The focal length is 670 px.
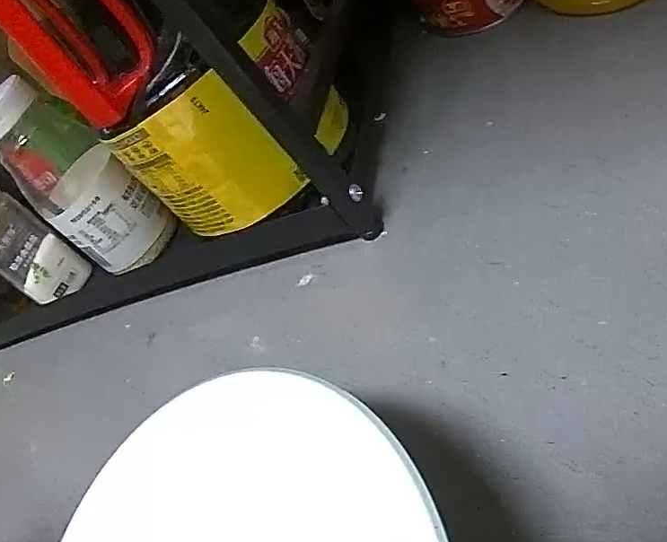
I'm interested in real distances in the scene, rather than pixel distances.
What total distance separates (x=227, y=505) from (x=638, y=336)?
0.469 feet

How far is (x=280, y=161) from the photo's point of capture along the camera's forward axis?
28.2 cm

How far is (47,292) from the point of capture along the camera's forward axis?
1.272 feet

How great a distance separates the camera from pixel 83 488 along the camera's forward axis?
308 millimetres

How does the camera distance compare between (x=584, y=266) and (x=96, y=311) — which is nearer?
(x=584, y=266)

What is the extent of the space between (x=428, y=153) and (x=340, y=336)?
9.9 centimetres

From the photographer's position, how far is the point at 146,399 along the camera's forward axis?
0.32m

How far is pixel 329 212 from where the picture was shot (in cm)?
28.3

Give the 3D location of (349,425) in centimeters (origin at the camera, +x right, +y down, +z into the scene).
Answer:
(0.4, 3.9, 16.6)

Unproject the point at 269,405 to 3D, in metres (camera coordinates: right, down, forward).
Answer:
(-0.019, 0.038, 0.187)

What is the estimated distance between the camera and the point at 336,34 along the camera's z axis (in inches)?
11.45

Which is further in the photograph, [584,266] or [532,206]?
[532,206]

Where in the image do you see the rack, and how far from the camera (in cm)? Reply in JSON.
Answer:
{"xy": [221, 50], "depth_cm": 22.1}

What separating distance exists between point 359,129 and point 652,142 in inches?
5.32

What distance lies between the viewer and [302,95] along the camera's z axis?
0.27 metres

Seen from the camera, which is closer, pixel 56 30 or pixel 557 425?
pixel 557 425

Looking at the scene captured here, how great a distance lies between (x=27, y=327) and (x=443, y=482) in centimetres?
31.7

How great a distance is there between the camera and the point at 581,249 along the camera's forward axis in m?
0.23

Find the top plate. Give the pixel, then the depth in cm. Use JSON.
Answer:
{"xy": [246, 511], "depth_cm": 19.4}
